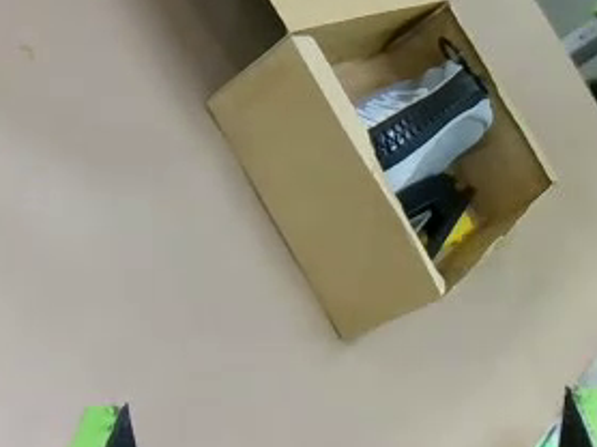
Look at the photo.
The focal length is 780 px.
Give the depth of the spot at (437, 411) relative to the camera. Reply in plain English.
I'd say 0.539 m.
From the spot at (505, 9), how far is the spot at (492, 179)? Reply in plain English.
That's roughly 0.369 m.
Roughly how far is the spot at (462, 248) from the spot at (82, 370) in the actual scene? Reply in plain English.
I'd say 0.350 m.
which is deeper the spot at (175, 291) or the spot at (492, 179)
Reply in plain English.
Probably the spot at (492, 179).
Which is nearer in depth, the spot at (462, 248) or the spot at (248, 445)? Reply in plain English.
It looks like the spot at (248, 445) is nearer.
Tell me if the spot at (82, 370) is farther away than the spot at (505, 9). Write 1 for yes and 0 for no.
0
